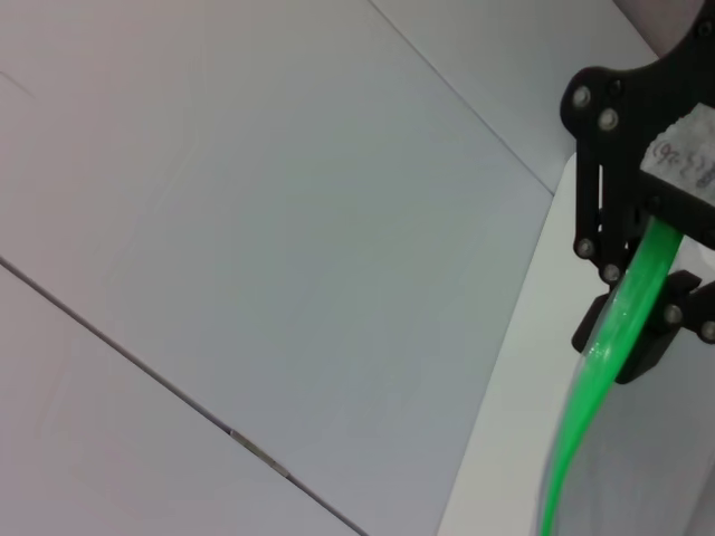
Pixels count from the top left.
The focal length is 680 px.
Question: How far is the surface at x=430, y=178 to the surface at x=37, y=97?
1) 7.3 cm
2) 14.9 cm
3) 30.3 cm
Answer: 3) 30.3 cm

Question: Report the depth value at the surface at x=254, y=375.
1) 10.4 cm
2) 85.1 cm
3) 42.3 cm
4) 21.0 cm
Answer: 3) 42.3 cm

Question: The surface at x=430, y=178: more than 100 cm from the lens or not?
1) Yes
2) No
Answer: 2) No

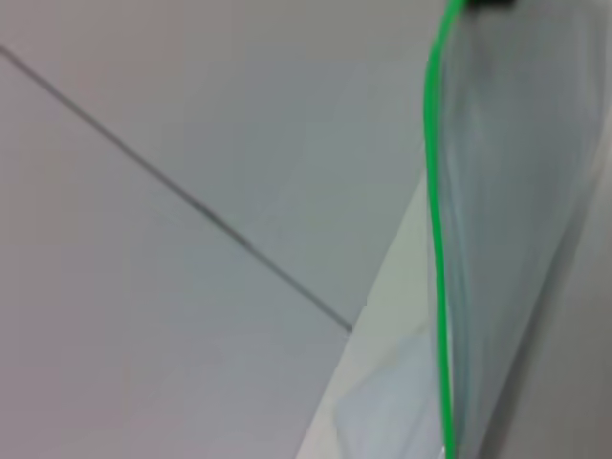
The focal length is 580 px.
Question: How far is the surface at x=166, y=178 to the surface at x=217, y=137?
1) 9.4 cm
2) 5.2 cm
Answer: 2) 5.2 cm

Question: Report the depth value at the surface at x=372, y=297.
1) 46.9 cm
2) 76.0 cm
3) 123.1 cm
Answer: 1) 46.9 cm

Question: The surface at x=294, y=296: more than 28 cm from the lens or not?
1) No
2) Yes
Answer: 2) Yes

